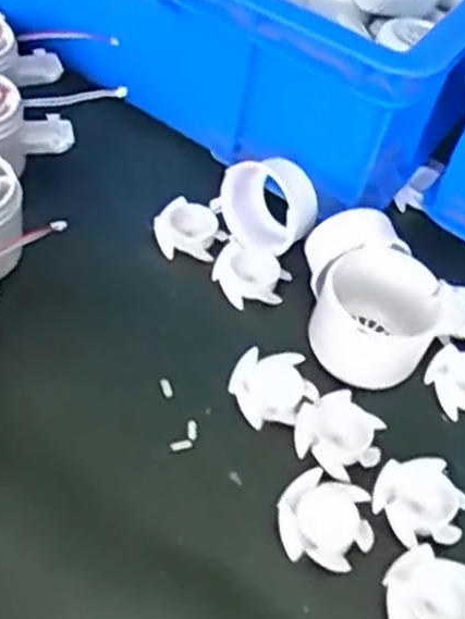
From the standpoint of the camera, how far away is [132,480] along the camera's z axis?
0.35 metres

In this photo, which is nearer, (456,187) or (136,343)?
(136,343)

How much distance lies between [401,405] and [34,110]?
0.26 m

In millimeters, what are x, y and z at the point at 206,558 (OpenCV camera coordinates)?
(-11, 102, 337)

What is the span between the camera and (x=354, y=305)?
1.341 feet

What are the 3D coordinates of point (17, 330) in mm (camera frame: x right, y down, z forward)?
(-103, 10, 387)

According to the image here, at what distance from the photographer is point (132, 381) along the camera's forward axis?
382 mm

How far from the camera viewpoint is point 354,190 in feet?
1.43

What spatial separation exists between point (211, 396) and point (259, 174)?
0.442 ft

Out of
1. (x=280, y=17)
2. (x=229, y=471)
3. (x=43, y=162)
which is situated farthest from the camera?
(x=43, y=162)

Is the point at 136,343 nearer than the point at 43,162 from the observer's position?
Yes

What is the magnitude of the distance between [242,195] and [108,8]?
23.4 centimetres

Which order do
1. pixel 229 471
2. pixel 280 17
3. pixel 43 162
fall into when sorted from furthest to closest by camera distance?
pixel 43 162
pixel 280 17
pixel 229 471

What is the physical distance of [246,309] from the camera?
1.397ft

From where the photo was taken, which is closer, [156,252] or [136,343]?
[136,343]

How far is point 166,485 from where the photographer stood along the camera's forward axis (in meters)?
0.35

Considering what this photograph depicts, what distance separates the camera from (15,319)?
391 millimetres

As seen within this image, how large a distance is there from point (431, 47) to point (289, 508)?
237 mm

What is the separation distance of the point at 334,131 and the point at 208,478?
200mm

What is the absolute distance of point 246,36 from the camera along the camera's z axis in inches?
16.95

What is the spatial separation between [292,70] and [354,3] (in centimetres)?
17.5

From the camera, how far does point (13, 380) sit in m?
0.37

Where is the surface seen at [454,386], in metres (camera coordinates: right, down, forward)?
(0.113, 0.039, 0.405)
